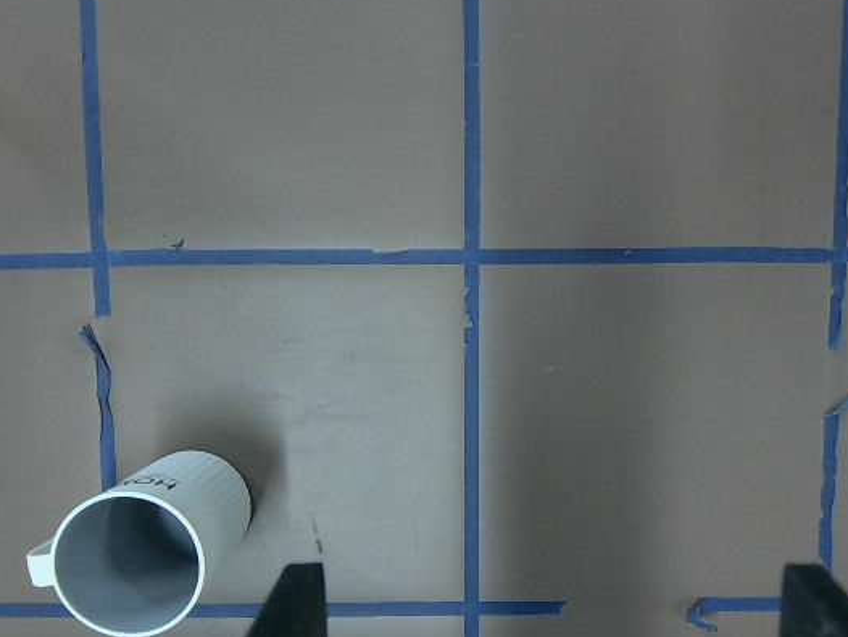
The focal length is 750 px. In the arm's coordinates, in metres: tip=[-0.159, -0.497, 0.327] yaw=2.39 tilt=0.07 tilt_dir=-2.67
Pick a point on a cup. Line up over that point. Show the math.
Cup: pixel (128, 562)
Going straight down, the gripper lands at: (501, 377)
Offset right in the image ~ -0.230 m
Offset up in the image ~ -0.103 m
Image right, in the arm's axes = (cos(yaw), sin(yaw)) = (cos(2.39), sin(2.39)) = (-0.731, 0.683)
Image up, in the arm's axes = (-sin(yaw), cos(yaw)) = (-0.683, -0.731)
Move = offset right * image right + offset up * image up = -0.230 * (-0.731, 0.683) + (-0.103) * (-0.683, -0.731) = (0.238, -0.082) m
New position = tip + move = (-0.159, -0.497) + (0.238, -0.082) = (0.079, -0.579) m
Distance to move = sqrt(0.238**2 + (-0.082)**2) = 0.252 m
Lined up to begin with (within 0.02 m)? 0.252 >= 0.02, so no
